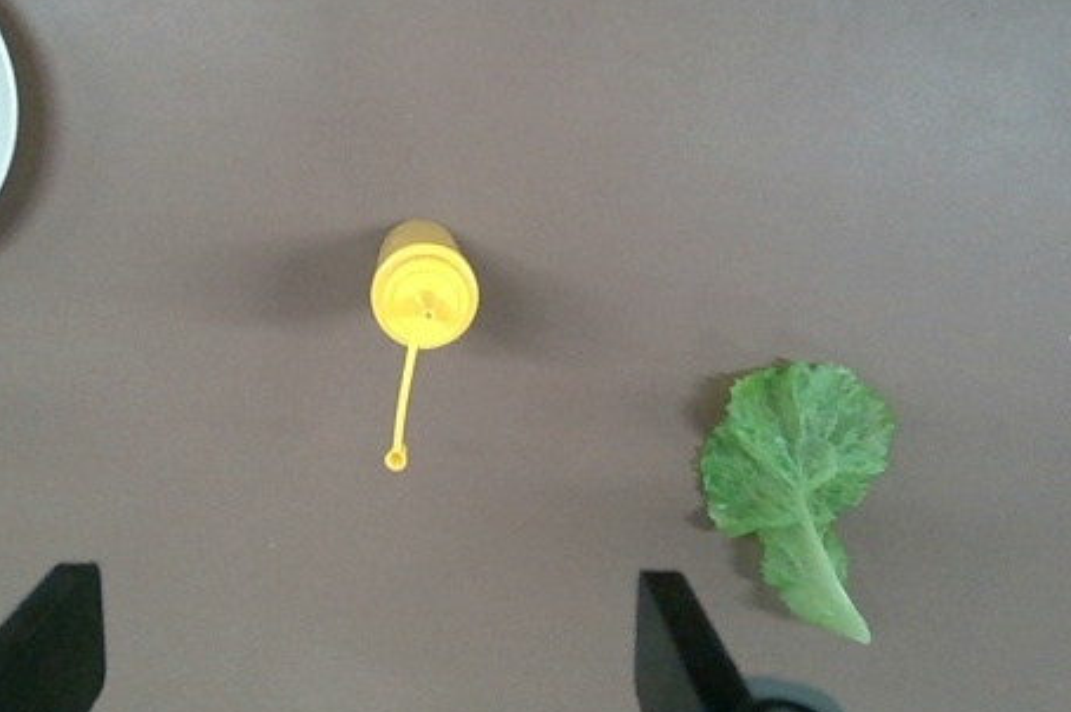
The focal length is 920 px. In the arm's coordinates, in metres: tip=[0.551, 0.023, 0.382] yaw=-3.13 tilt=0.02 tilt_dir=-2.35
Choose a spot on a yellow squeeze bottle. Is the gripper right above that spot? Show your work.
Yellow squeeze bottle: pixel (423, 295)
Where the gripper would land: (400, 340)
Error right in the image: about 0.010 m
Error up in the image: about 0.020 m
Image right, in the arm's axes = (cos(yaw), sin(yaw)) = (cos(-3.13), sin(-3.13)) = (-1.000, -0.012)
Image up, in the arm's axes = (-sin(yaw), cos(yaw)) = (0.012, -1.000)
Move = error right * image right + error up * image up = 0.010 * (-1.000, -0.012) + 0.020 * (0.012, -1.000) = (-0.010, -0.020) m
New position = tip + move = (0.551, 0.023) + (-0.010, -0.020) = (0.541, 0.003) m
Length of the move = sqrt((-0.010)^2 + (-0.020)^2) = 0.022 m
Lined up (within 0.02 m)? 0.022 >= 0.02, so no
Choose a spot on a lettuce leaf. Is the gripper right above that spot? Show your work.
Lettuce leaf: pixel (796, 453)
Where the gripper would land: (400, 340)
Error right in the image: about 0.233 m
Error up in the image: about -0.100 m
Image right, in the arm's axes = (cos(yaw), sin(yaw)) = (cos(-3.13), sin(-3.13)) = (-1.000, -0.012)
Image up, in the arm's axes = (-sin(yaw), cos(yaw)) = (0.012, -1.000)
Move = error right * image right + error up * image up = 0.233 * (-1.000, -0.012) + (-0.100) * (0.012, -1.000) = (-0.234, 0.097) m
New position = tip + move = (0.551, 0.023) + (-0.234, 0.097) = (0.317, 0.120) m
Length of the move = sqrt((-0.234)^2 + 0.097^2) = 0.253 m
Lined up (within 0.02 m)? 0.253 >= 0.02, so no
